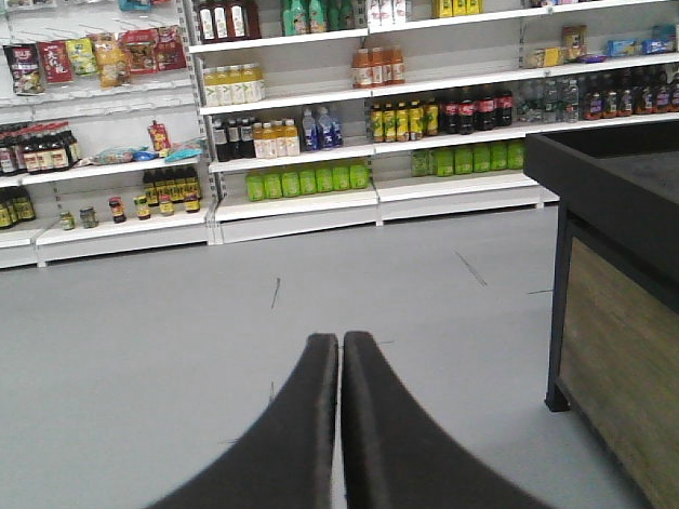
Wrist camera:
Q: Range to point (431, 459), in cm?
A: 7.2cm or so.
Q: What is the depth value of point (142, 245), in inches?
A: About 114.4in.
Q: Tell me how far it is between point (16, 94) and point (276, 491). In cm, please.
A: Estimated: 344.9cm.
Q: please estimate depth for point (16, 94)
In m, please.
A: It's 2.898m away.
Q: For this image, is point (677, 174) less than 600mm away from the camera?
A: No.
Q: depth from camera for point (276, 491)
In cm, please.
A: Around 6.3cm.
